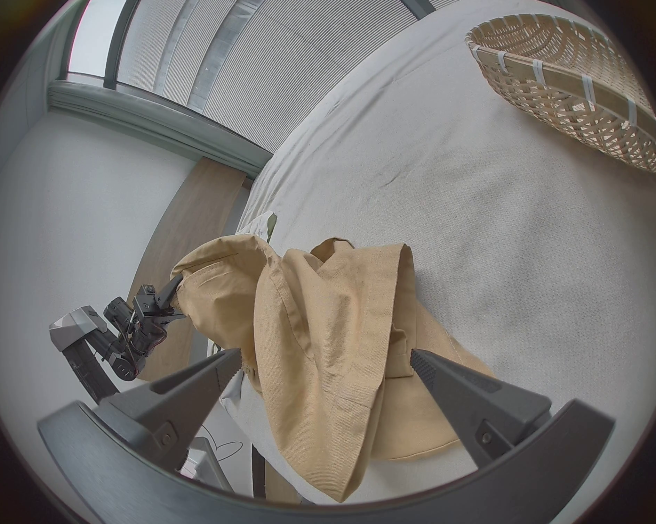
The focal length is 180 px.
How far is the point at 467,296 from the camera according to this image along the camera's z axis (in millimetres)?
118

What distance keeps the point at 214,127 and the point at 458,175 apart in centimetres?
145.6

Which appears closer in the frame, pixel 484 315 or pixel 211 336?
pixel 484 315

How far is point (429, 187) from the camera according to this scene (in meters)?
0.17

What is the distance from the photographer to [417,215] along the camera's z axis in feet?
0.57

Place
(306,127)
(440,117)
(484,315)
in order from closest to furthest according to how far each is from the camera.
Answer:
(484,315), (440,117), (306,127)

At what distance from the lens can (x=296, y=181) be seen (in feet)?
1.66

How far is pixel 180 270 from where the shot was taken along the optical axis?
253mm

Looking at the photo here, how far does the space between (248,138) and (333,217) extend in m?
1.32

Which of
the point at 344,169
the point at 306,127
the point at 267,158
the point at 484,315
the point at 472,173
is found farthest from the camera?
the point at 267,158

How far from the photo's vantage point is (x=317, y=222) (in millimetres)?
334

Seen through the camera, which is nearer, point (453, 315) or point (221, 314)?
point (453, 315)

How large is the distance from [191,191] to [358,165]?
4.015 feet

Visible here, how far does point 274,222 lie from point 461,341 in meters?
0.53

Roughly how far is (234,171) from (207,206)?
414 mm

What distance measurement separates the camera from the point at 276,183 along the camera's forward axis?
68.4cm

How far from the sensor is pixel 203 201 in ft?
3.33

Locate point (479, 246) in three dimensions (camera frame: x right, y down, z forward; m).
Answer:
(0.123, -0.012, 0.120)

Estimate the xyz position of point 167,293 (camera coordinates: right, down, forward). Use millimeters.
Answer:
(-275, 54, 242)

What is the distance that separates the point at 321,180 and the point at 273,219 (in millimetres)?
230

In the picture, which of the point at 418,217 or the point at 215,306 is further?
the point at 215,306

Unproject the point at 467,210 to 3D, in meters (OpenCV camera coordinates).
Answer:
(0.125, -0.046, 0.133)

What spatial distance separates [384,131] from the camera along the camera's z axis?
261mm
